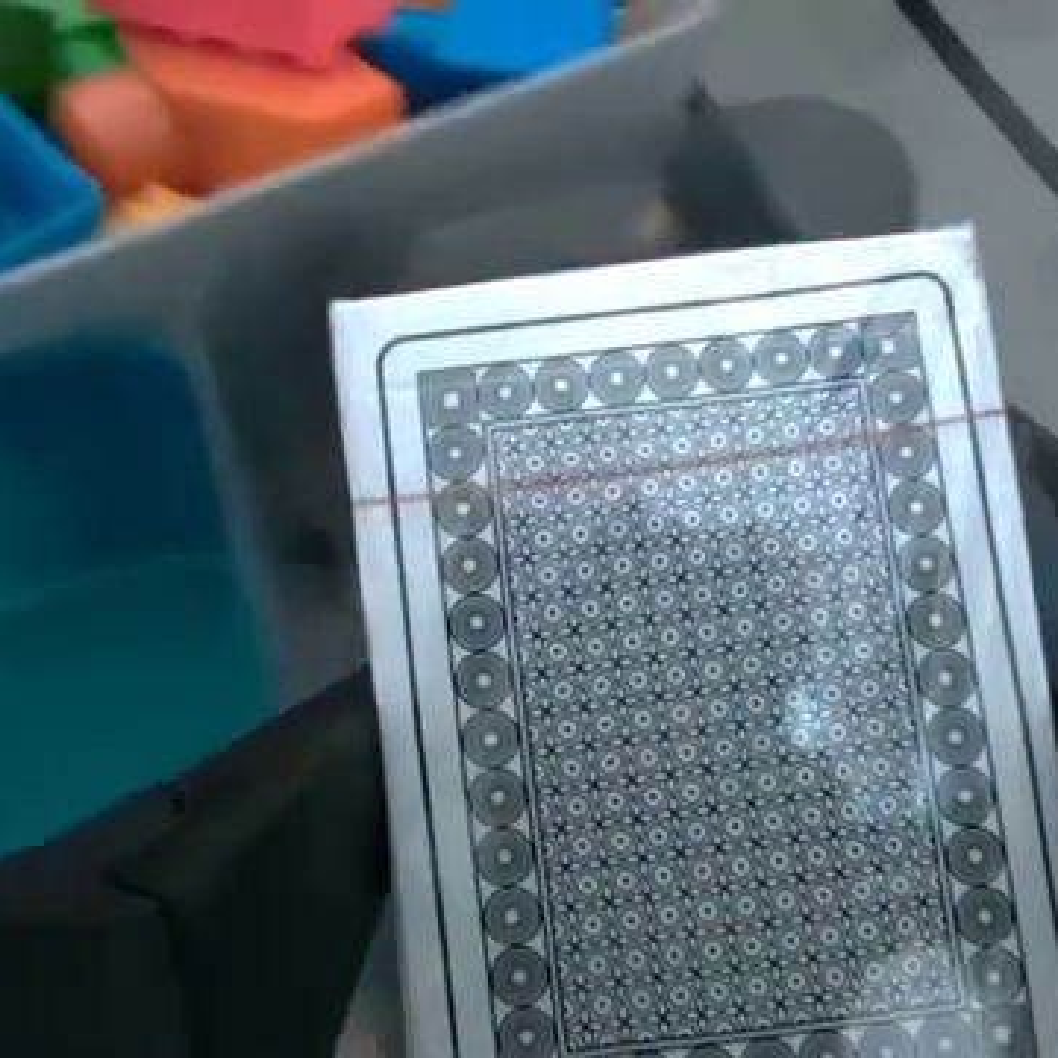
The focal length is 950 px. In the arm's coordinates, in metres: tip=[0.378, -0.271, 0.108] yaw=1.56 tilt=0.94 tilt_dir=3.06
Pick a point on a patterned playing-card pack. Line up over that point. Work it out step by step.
Patterned playing-card pack: at (715, 662)
Going straight down, the gripper lands at: (704, 694)
Gap right in the image: about -0.003 m
Gap up in the image: about -0.005 m (measured parallel to the ground, though from here the point appears above the landing spot)
Image right, in the arm's axes = (cos(yaw), sin(yaw)) = (cos(1.56), sin(1.56)) = (0.011, 1.000)
Image up, in the arm's axes = (-sin(yaw), cos(yaw)) = (-1.000, 0.011)
Move = gap right * image right + gap up * image up = -0.003 * (0.011, 1.000) + (-0.005) * (-1.000, 0.011) = (0.005, -0.003) m
Goal = tip + move = (0.378, -0.271) + (0.005, -0.003) = (0.383, -0.274) m
Distance to move = sqrt(0.005^2 + (-0.003)^2) = 0.006 m
Lined up before moving (within 0.02 m)? 0.006 < 0.02, so yes
